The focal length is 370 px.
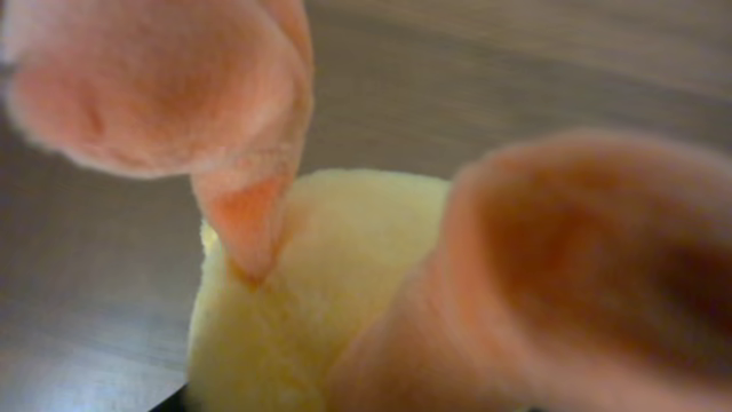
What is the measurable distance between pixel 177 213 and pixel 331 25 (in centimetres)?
16.8

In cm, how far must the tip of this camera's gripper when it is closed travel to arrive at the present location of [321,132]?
18.6

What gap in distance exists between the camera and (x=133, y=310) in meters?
0.259

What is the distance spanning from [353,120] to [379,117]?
18mm

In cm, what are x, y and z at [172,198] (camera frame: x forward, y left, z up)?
(25.7, 13.6, 0.6)

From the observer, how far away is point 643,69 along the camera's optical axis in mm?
262

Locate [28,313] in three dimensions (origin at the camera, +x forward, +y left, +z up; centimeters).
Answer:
(25.7, 23.7, -7.4)

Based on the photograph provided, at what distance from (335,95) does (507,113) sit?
121 millimetres

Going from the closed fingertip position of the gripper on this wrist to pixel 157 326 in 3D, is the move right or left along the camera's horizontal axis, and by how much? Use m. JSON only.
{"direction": "left", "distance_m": 0.148}

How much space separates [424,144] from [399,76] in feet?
0.166

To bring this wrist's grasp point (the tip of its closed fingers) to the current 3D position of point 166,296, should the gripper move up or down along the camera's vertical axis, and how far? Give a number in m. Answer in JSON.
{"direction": "down", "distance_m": 0.029}

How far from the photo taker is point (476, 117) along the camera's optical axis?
0.854 ft

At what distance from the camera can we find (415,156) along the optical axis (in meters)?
0.260

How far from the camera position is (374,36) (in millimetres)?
256

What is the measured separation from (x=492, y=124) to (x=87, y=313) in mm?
314

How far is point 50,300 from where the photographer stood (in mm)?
257

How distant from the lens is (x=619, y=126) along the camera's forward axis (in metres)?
0.263

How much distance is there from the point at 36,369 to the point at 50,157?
14.9cm

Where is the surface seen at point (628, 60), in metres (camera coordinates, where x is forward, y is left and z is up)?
(0.261, -0.185, 0.105)

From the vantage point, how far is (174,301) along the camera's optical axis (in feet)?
0.851

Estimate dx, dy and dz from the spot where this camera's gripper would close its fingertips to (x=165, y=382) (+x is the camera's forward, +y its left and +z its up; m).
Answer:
(0.166, 0.143, -0.091)

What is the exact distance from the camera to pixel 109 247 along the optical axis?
0.842 feet
